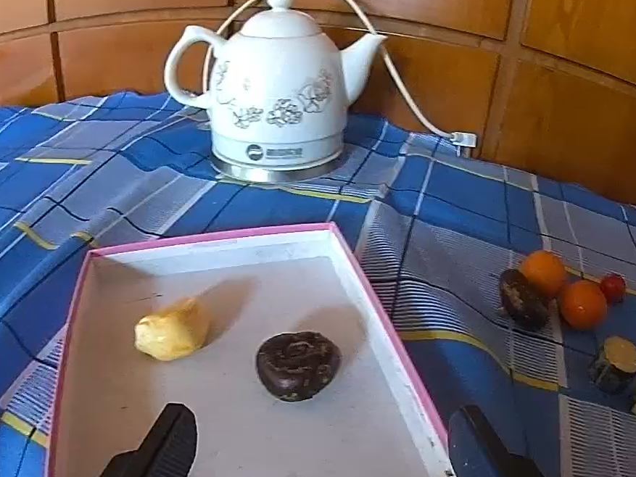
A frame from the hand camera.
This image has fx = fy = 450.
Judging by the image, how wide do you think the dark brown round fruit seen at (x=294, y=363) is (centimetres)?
about 4.5 cm
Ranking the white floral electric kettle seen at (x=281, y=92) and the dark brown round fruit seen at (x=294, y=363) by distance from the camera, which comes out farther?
the white floral electric kettle
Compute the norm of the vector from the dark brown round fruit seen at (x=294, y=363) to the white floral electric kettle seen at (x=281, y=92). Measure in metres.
about 0.277 m
